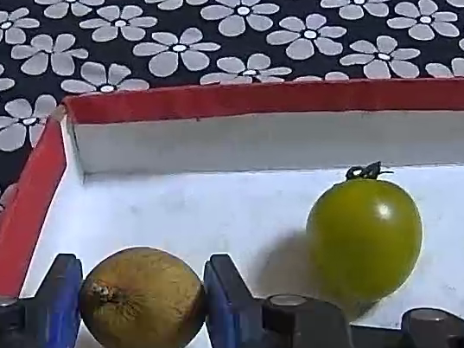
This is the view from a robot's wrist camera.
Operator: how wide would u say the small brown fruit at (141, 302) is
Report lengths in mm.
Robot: 27
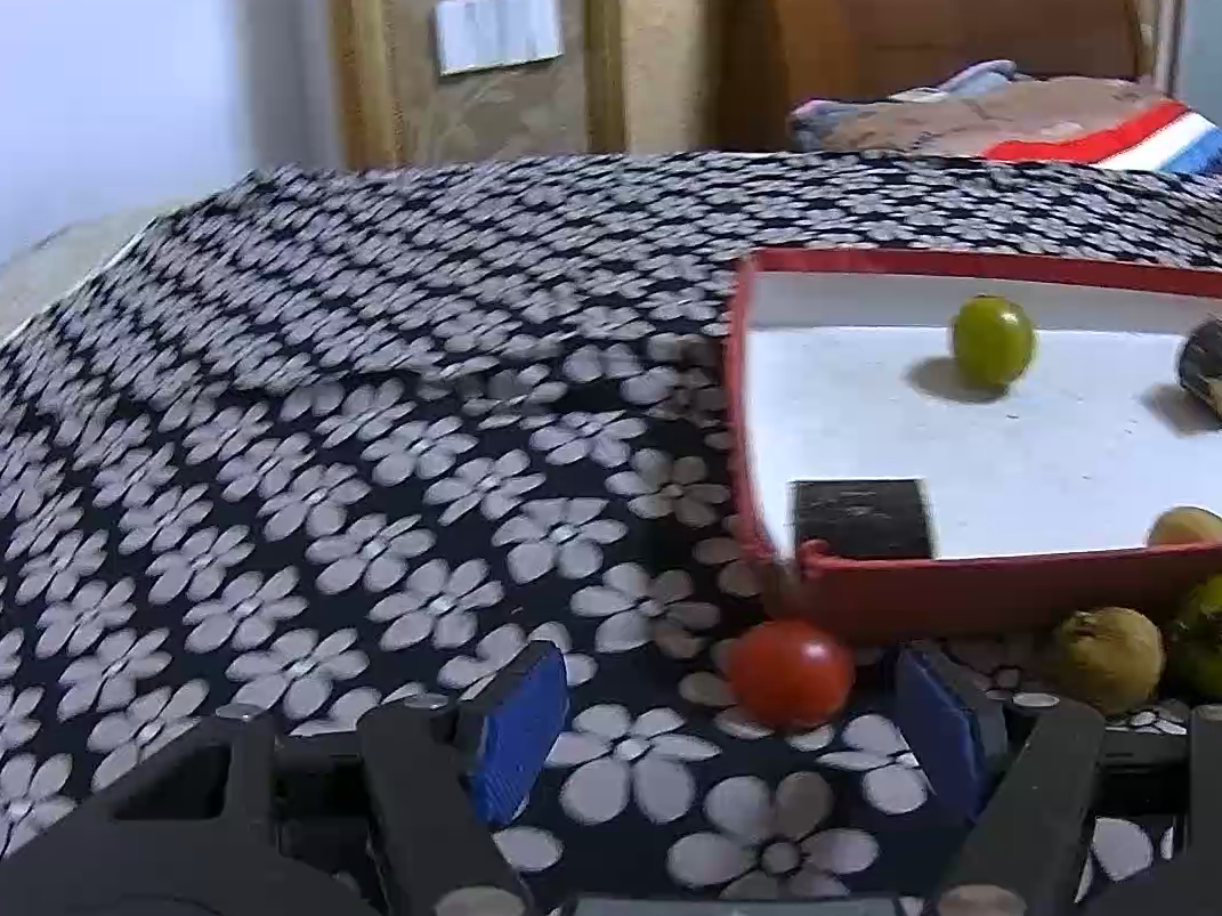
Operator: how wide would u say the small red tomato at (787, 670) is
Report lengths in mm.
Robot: 28
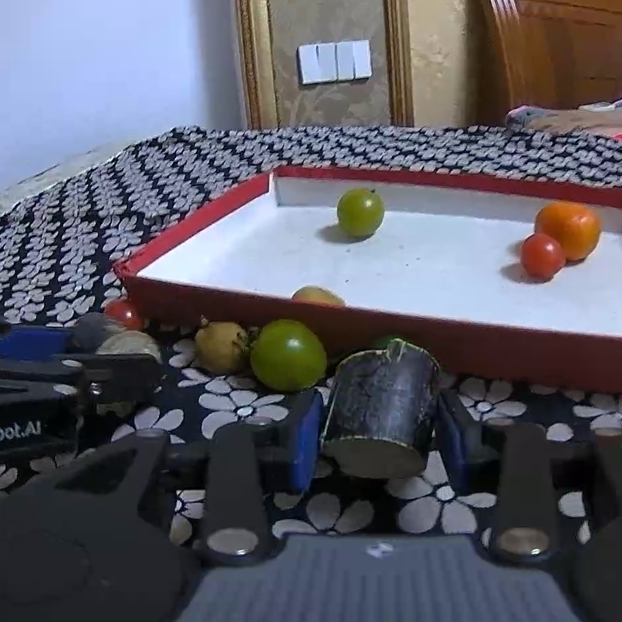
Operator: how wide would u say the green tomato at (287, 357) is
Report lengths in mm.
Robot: 34
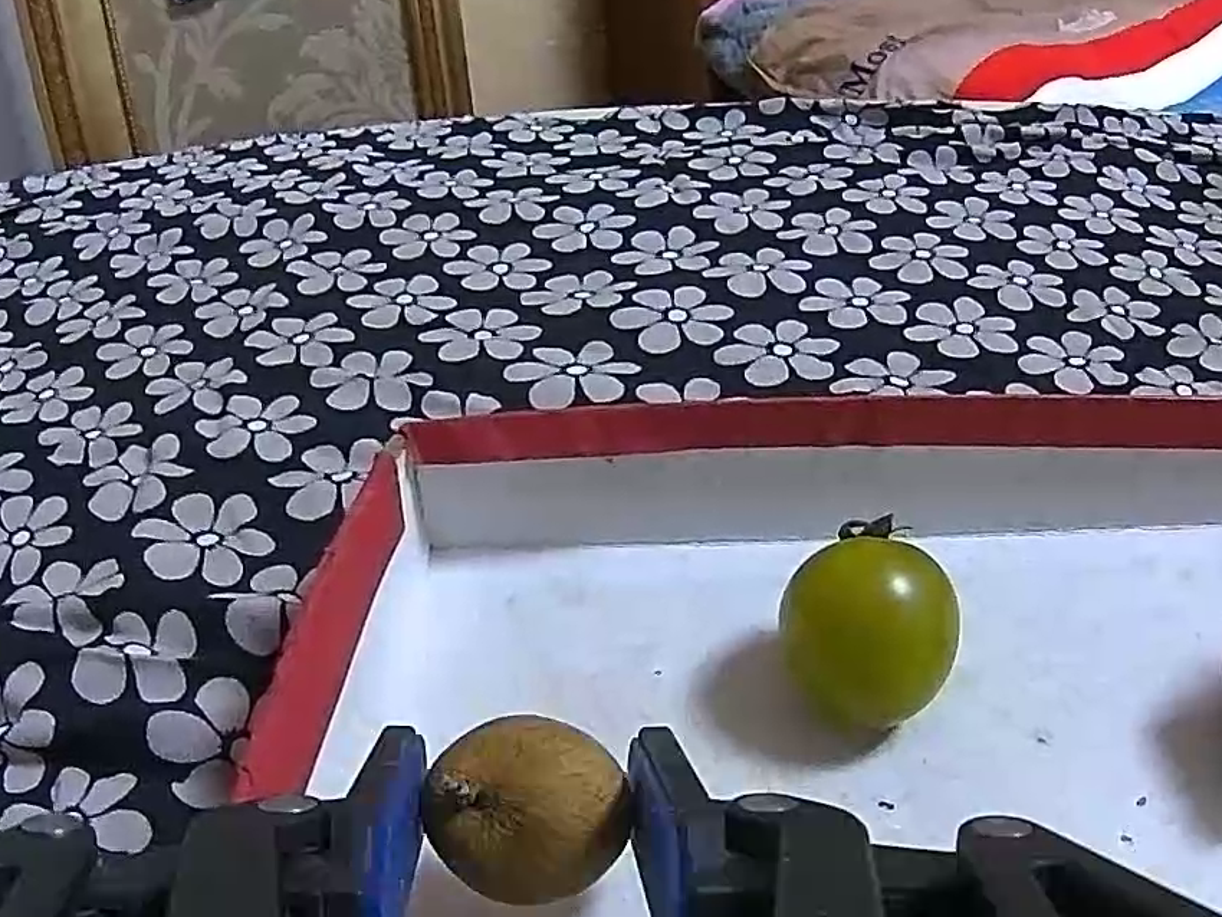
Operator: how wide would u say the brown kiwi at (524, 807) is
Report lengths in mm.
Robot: 28
